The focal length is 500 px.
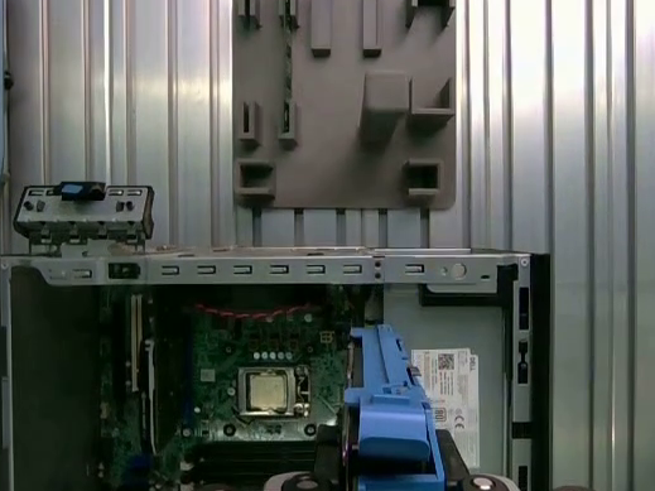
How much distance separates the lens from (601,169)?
18.22 inches

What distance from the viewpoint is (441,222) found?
1.536 feet

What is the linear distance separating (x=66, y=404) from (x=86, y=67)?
0.305 m

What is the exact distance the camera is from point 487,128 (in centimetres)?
46.6

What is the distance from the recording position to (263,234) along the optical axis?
47.5 centimetres

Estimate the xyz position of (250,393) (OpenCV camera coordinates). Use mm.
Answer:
(-69, 134, 456)

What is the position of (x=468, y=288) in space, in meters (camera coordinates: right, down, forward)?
(0.086, 0.026, 0.300)

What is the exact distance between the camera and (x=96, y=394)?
1.512 feet

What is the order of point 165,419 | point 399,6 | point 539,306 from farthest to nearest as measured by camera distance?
point 399,6 → point 165,419 → point 539,306

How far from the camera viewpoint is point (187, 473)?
45.5 centimetres

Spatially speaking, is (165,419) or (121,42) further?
(121,42)

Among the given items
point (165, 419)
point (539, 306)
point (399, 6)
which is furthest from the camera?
point (399, 6)

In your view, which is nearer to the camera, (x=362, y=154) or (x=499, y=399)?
(x=499, y=399)

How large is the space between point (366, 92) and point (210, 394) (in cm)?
30.2

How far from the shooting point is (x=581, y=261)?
46.5 cm

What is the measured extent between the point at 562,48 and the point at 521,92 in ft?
0.191

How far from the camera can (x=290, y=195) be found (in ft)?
1.528

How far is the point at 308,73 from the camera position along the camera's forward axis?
0.460m

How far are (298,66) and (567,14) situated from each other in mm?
262

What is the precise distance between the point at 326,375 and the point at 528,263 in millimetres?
227

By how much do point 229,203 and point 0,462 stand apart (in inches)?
10.23

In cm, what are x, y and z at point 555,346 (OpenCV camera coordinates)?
(22.0, 9.7, 46.7)
